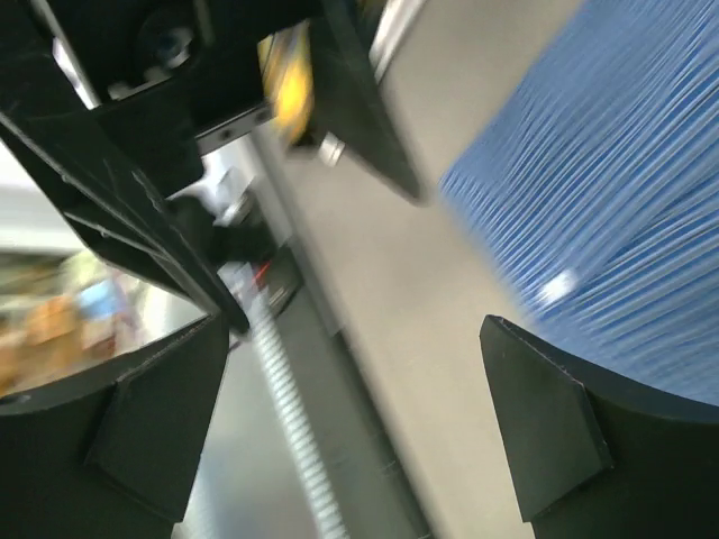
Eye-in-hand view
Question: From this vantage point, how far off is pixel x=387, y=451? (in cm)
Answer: Approximately 39.7 cm

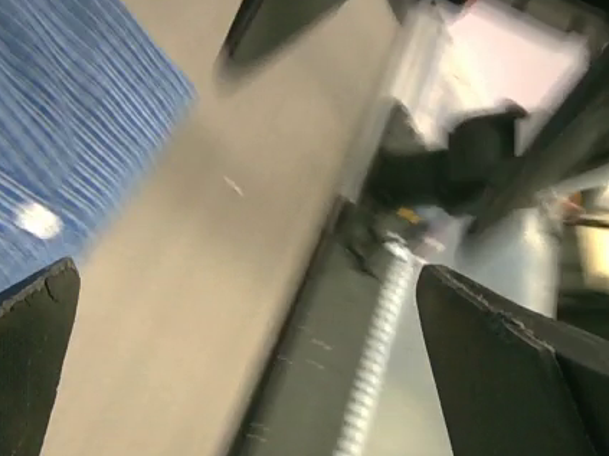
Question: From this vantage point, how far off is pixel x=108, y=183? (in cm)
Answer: Approximately 30.8 cm

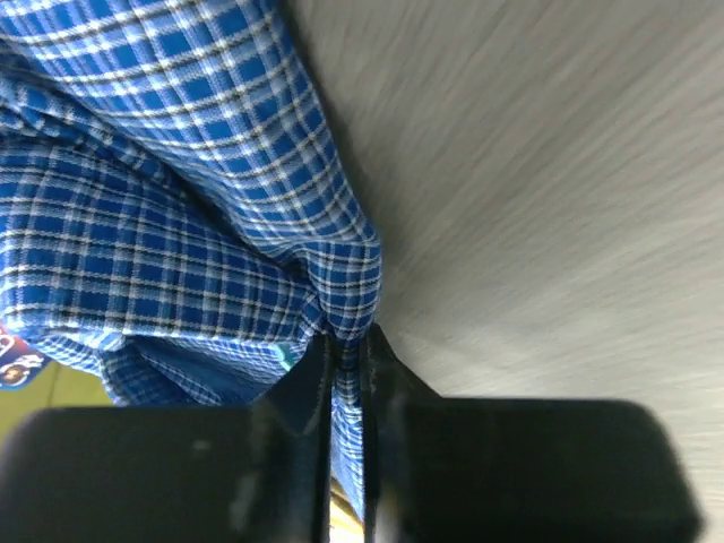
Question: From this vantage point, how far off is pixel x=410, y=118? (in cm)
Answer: Approximately 8.2 cm

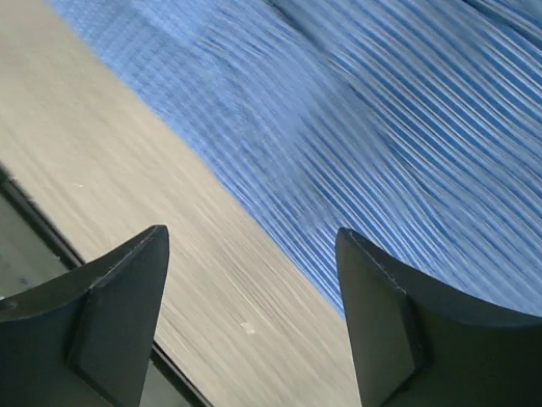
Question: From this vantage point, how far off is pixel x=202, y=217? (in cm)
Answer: Approximately 32.3 cm

